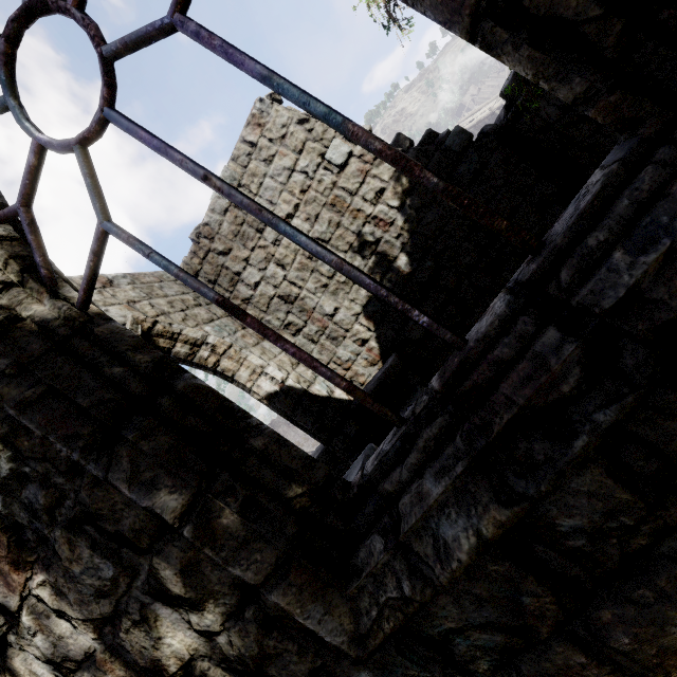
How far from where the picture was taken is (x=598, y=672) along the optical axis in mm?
1069

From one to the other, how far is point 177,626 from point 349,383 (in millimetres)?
1286

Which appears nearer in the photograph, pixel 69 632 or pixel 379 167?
pixel 69 632

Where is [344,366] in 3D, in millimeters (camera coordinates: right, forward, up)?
(119, 6945, -575)

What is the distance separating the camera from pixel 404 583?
42.7 inches

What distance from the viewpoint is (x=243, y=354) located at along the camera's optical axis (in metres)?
5.49

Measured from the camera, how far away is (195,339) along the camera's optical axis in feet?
16.9

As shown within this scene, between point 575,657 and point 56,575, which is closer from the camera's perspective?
point 575,657

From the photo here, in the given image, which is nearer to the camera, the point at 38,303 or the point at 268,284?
the point at 38,303

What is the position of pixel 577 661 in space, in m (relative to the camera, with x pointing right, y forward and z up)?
(0.76, 1.08, -1.03)

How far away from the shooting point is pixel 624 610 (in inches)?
39.6

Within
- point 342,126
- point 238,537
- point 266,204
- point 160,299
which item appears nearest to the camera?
point 342,126

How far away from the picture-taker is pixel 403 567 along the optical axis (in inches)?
42.9

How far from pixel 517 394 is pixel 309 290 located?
6.00 metres

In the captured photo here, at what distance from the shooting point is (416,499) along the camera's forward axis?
1.07m

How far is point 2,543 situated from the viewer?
5.04 ft

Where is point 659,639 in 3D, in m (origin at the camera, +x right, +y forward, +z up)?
(0.95, 1.00, -0.89)

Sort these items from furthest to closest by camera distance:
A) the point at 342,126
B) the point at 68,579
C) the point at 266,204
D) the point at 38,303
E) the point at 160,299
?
the point at 266,204
the point at 160,299
the point at 68,579
the point at 38,303
the point at 342,126

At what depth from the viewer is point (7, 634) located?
5.57 feet

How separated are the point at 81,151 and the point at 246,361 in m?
4.35

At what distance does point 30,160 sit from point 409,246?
5551mm

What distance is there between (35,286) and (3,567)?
1339 mm

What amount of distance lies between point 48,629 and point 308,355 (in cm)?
188
